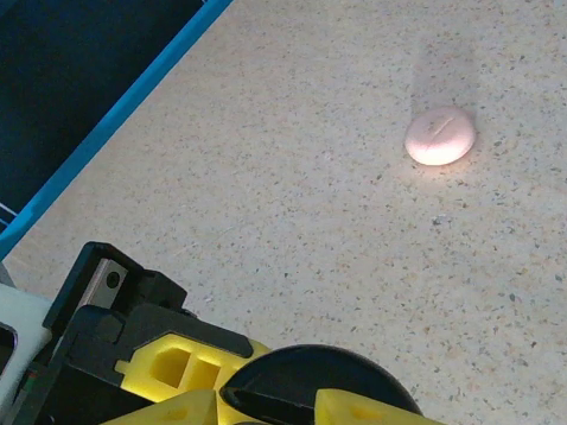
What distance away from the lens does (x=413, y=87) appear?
408mm

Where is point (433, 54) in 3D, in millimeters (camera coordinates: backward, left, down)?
(-419, -131, -138)

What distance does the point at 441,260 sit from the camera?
30.6cm

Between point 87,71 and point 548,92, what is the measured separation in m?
0.574

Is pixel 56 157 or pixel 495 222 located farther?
pixel 56 157

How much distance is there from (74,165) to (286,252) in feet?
1.411

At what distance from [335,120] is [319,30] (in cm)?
15.0

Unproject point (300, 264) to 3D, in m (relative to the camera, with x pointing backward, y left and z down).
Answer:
(-0.357, -0.013, 0.040)

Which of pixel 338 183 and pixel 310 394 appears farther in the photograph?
pixel 338 183

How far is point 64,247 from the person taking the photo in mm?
525

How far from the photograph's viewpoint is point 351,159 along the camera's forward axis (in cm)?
39.4

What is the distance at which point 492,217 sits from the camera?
308mm

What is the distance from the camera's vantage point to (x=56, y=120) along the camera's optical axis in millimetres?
648

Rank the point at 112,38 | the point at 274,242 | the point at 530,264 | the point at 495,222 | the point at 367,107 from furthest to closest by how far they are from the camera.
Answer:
the point at 112,38, the point at 367,107, the point at 274,242, the point at 495,222, the point at 530,264

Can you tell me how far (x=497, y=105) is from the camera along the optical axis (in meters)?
0.357

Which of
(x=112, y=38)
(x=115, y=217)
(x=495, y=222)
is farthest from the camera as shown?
(x=112, y=38)

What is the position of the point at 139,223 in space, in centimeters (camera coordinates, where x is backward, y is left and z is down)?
(-48.1, 15.2, 1.2)

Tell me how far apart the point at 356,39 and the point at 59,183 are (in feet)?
1.475

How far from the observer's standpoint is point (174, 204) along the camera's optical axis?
0.471 metres

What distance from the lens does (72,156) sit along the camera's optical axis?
67.4 cm

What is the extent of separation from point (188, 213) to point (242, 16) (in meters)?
0.319

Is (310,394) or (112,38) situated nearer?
(310,394)

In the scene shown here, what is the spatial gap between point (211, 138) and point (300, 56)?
131mm
